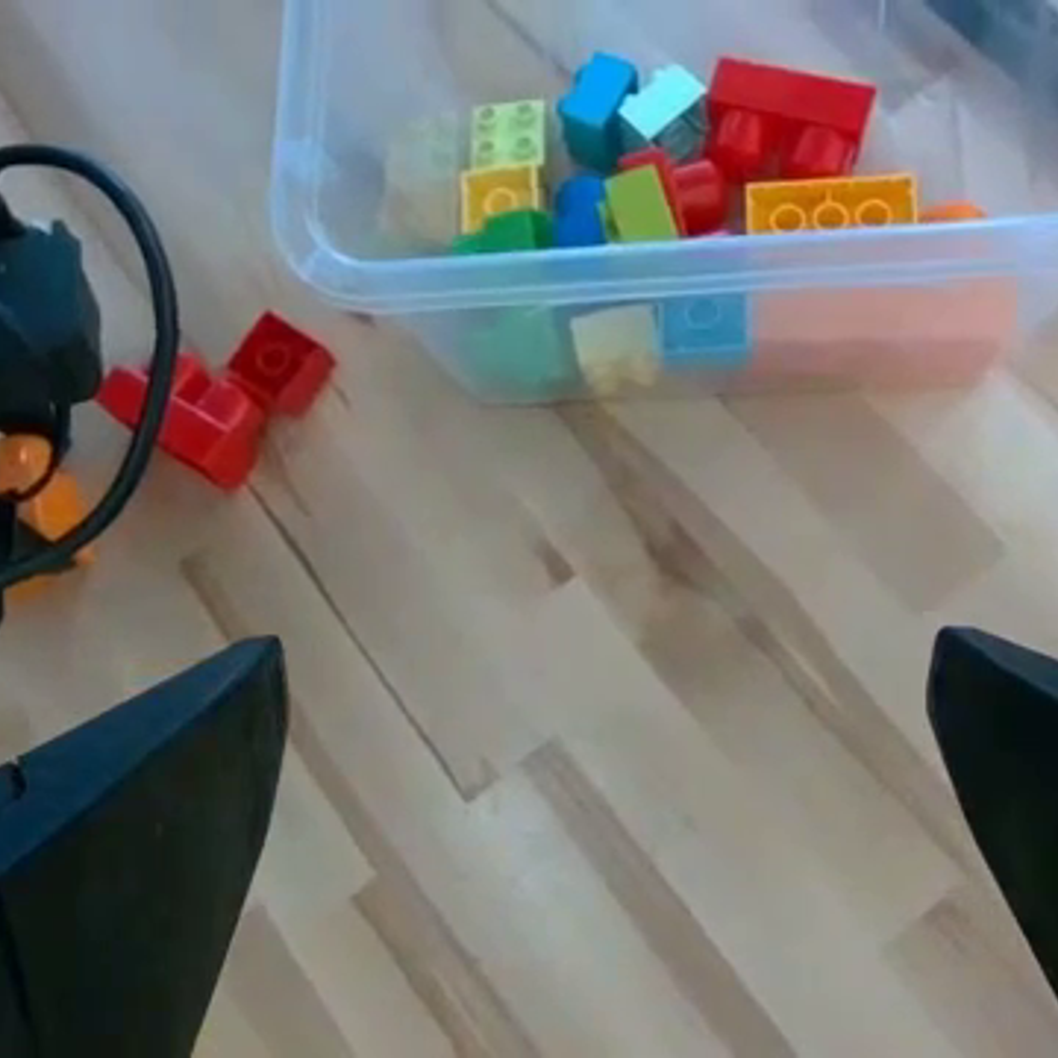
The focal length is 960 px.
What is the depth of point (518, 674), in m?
0.37
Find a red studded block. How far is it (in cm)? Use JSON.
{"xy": [283, 365], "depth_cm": 39.9}
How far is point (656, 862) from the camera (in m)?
0.35
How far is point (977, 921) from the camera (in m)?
0.33
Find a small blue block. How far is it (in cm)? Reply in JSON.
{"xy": [706, 342], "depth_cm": 31.6}
